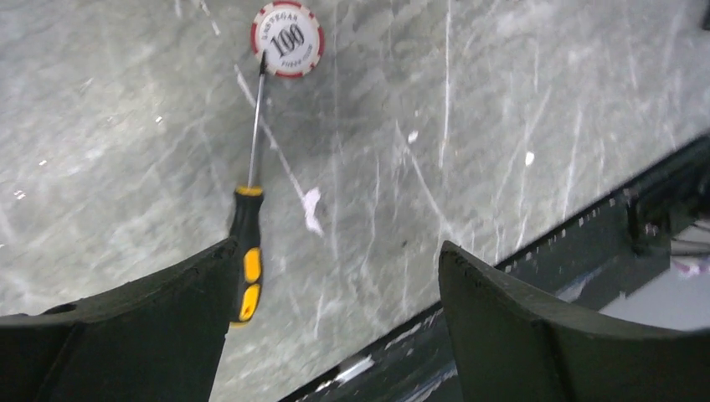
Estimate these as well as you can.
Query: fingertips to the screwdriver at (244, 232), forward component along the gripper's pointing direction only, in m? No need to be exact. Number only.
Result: 0.04
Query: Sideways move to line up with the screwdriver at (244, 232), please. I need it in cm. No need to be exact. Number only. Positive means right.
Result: -6
